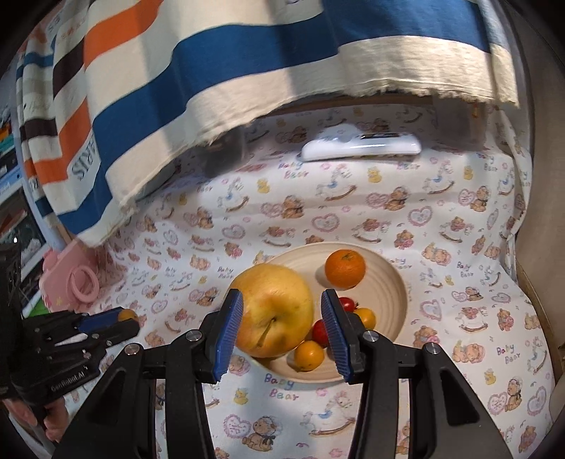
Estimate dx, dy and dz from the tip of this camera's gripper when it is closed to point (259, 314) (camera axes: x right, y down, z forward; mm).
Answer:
(-19, 23, 32)

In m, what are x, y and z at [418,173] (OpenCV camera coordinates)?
(0.156, -0.074, 0.204)

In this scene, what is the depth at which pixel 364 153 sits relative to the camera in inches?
8.26

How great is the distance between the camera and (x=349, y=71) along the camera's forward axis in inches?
6.14

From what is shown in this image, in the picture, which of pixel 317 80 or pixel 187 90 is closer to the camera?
pixel 187 90

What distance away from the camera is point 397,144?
0.191m

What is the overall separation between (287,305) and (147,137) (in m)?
0.235

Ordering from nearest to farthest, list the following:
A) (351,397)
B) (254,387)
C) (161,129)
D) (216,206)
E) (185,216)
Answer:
(351,397)
(254,387)
(161,129)
(216,206)
(185,216)

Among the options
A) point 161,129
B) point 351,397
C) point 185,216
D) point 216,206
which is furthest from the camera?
point 185,216

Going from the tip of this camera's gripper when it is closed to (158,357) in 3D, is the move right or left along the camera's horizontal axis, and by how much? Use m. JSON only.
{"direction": "left", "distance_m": 0.049}

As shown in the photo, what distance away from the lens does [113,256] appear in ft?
1.386

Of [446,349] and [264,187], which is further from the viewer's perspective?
[264,187]

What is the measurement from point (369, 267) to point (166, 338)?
0.291 metres

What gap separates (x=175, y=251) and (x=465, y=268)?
497mm

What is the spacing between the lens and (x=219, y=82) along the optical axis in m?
0.153

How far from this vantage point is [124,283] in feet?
1.266

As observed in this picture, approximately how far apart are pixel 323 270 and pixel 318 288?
0.030 meters

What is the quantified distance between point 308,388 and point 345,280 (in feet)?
0.414

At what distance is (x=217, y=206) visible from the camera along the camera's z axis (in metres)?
0.286

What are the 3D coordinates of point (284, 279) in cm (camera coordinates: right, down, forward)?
(0.2, 3.5, 17.7)

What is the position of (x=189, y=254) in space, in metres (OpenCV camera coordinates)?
(-0.170, 0.030, 0.370)

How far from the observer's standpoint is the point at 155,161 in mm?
211

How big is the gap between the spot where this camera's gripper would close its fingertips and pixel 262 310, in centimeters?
4.2

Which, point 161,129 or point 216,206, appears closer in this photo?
point 161,129

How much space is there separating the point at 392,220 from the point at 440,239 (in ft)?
0.287

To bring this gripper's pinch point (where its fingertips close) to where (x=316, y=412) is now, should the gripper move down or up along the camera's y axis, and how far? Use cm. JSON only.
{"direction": "down", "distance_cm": 11.7}

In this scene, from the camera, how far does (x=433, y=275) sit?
0.245 metres
